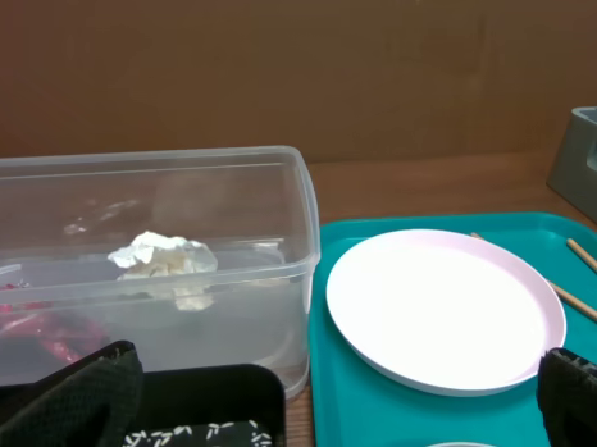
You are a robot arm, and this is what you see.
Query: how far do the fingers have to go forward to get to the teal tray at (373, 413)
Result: 11.3 cm
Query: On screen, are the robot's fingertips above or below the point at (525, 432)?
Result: Above
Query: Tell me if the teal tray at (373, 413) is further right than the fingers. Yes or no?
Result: Yes
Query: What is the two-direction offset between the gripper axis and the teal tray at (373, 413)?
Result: 2.1 cm to the right and 15.8 cm down
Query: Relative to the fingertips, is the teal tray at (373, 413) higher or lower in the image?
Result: Lower
